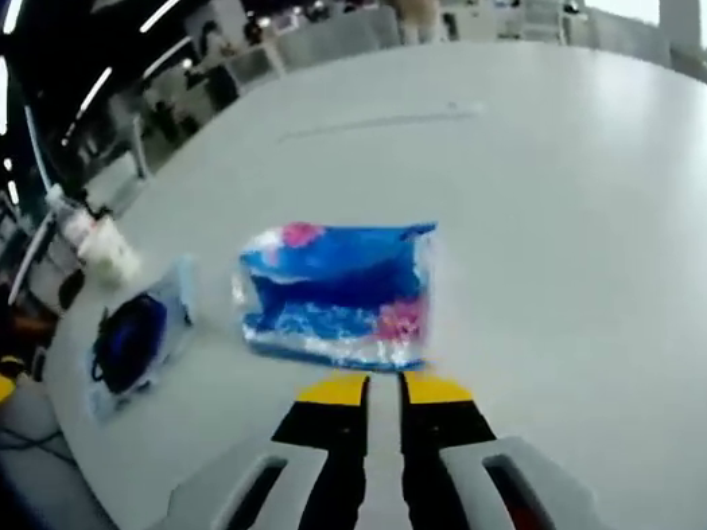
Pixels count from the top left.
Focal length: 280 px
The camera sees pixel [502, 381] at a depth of 13.0 centimeters.
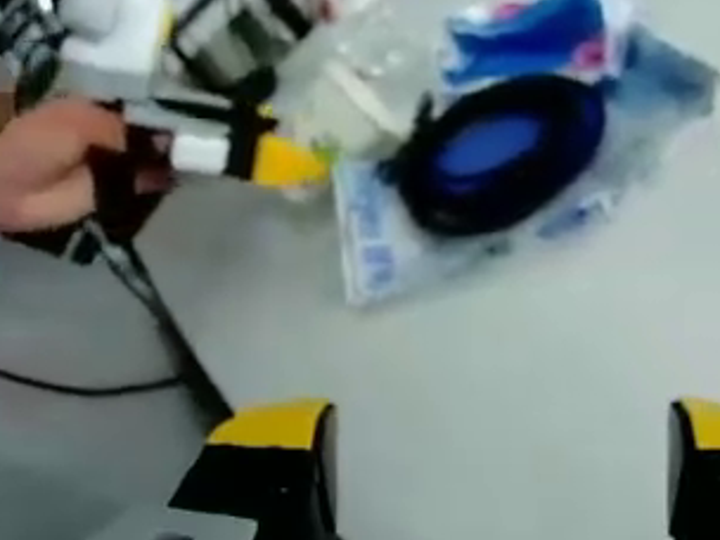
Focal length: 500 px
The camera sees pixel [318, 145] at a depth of 30.1 centimeters.
